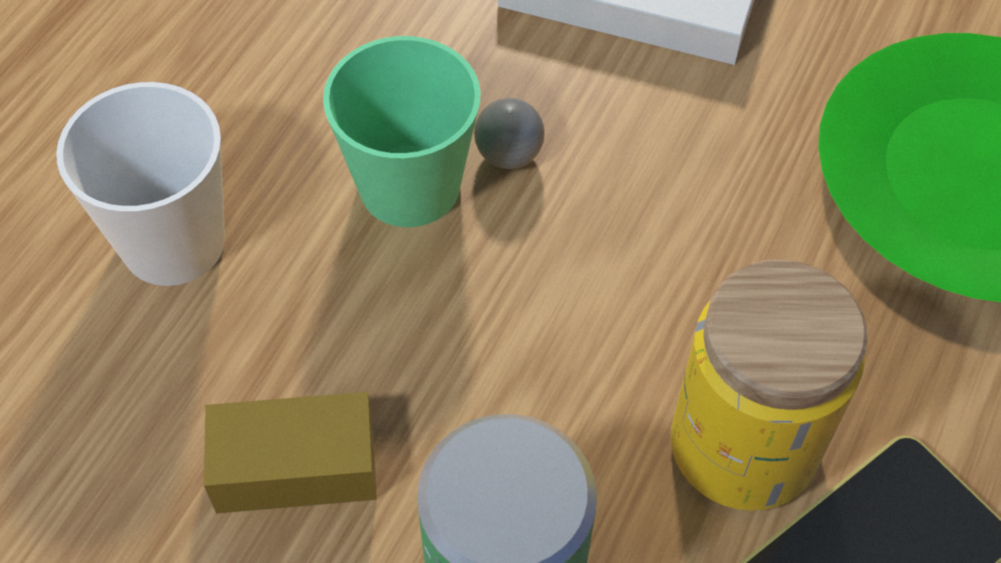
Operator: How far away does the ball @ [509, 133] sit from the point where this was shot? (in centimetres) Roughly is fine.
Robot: ~76 cm
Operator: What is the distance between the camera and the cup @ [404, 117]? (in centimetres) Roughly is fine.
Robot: ~77 cm
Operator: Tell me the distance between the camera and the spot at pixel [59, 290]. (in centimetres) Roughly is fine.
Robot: ~74 cm
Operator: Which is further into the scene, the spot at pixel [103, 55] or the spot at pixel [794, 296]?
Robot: The spot at pixel [103, 55]
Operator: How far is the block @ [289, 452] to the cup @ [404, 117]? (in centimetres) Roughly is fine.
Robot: ~21 cm
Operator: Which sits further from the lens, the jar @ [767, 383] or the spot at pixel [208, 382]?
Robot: The spot at pixel [208, 382]
